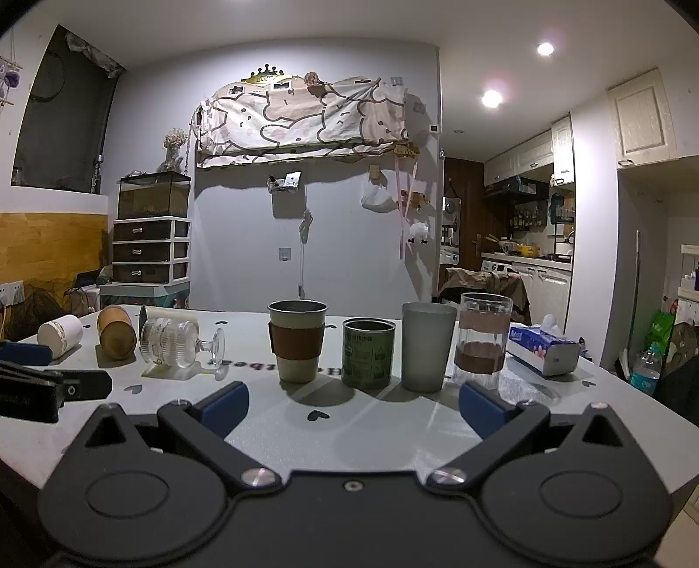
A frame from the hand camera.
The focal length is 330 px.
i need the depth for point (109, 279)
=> Somewhere near 117.4 cm.
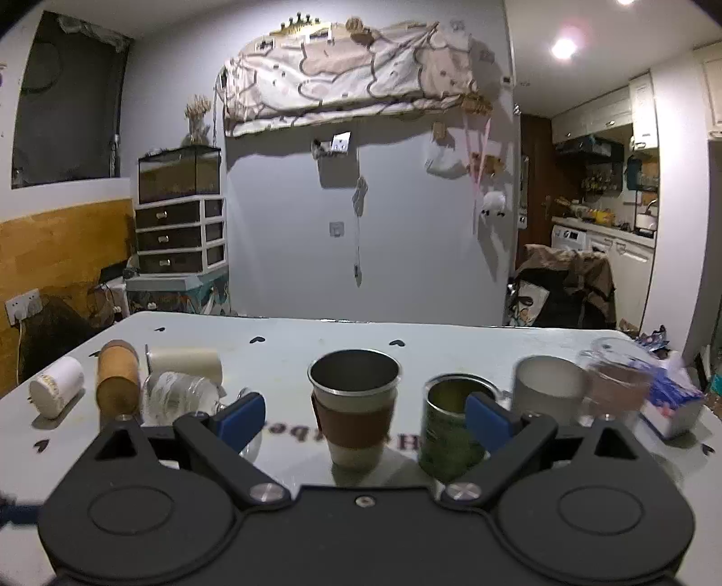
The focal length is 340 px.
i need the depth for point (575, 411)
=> Somewhere near 23.6 cm.
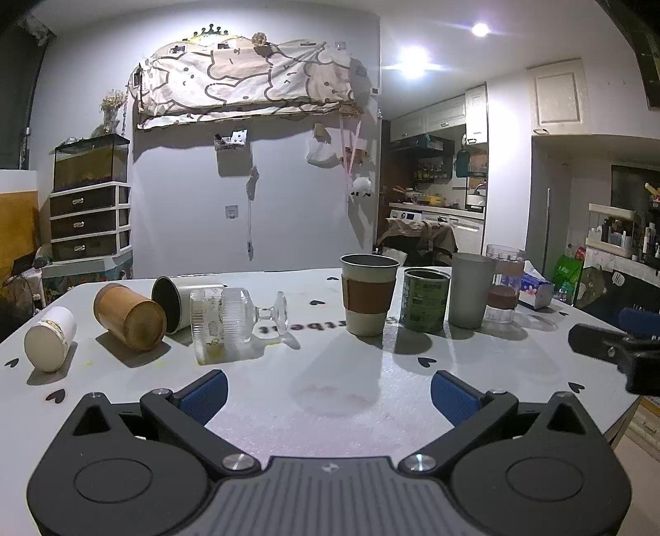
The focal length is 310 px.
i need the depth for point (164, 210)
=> Somewhere near 115.9 cm.
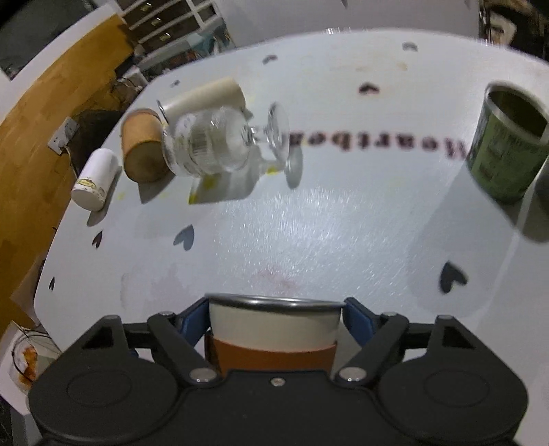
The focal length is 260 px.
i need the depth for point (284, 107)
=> Somewhere near 30.3 cm.
